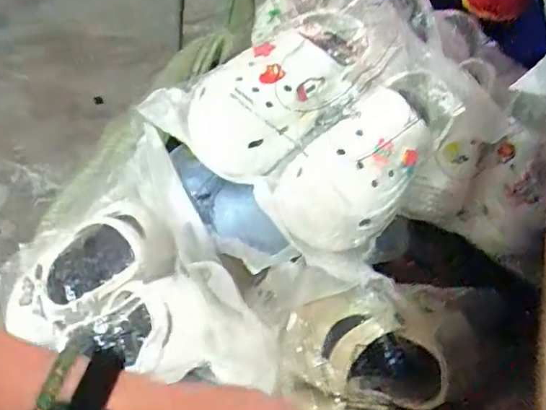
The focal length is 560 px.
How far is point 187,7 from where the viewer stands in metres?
1.307

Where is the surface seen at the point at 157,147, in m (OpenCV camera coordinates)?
(-0.131, -0.065, 0.637)

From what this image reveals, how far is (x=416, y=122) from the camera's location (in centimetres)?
55.3

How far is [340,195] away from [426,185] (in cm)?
18.3

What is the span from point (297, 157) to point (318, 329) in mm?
169

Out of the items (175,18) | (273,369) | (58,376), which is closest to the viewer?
(58,376)

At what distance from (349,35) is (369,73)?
62 mm

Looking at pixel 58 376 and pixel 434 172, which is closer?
pixel 58 376

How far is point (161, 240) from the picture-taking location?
24.31 inches

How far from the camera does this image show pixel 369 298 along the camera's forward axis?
545 millimetres

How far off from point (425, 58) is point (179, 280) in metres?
0.383

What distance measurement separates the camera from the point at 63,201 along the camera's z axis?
0.709 meters

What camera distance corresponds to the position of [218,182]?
634mm

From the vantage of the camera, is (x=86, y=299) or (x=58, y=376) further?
(x=86, y=299)

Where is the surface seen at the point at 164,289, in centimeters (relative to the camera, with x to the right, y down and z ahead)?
(-11.5, 8.9, 59.1)

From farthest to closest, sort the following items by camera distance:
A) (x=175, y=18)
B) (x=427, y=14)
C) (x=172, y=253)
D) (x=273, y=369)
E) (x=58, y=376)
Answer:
(x=175, y=18)
(x=427, y=14)
(x=172, y=253)
(x=273, y=369)
(x=58, y=376)

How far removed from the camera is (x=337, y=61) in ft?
1.910

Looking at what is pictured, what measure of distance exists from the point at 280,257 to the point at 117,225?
0.187 m

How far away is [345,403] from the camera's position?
1.738 ft

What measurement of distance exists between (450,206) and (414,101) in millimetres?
157

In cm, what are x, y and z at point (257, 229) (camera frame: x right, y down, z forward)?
(-1.6, 2.6, 58.4)

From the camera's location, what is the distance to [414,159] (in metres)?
0.576

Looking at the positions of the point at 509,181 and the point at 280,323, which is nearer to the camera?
the point at 280,323
